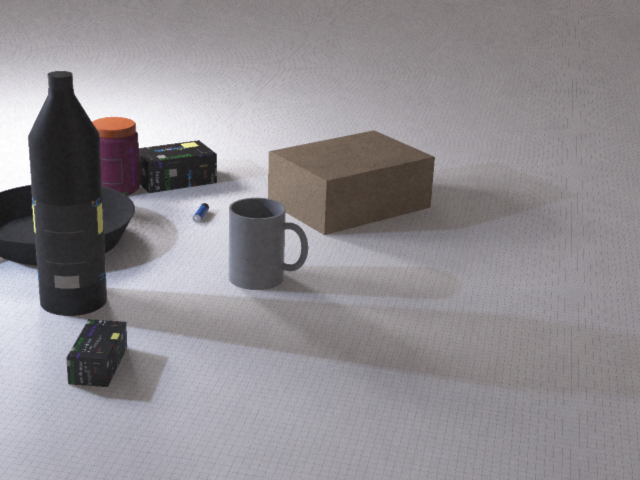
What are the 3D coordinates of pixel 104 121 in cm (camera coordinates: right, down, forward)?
(-35.6, -19.6, 176.1)

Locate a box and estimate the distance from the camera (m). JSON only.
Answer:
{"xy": [350, 180], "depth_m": 1.653}

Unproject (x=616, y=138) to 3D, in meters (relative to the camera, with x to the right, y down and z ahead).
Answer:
(0.602, -0.206, 2.167)

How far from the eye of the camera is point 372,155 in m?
1.740

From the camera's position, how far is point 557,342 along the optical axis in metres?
1.378

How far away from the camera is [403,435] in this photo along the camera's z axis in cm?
117.2

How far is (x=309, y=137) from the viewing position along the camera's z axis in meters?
2.094

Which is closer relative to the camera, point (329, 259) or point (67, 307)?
point (67, 307)

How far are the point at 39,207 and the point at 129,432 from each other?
34.1 centimetres

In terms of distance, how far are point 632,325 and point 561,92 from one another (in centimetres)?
114.0

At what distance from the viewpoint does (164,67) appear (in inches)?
99.37

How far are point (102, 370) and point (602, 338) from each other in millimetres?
641

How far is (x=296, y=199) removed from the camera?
5.588 ft

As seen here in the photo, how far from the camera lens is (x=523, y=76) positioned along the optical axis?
2581 millimetres

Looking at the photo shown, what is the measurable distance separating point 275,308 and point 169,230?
30.2cm

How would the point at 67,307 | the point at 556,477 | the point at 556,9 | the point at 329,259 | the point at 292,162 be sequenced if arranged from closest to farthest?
the point at 556,477 → the point at 67,307 → the point at 329,259 → the point at 292,162 → the point at 556,9

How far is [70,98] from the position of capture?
4.283ft

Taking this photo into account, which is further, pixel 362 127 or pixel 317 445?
pixel 362 127
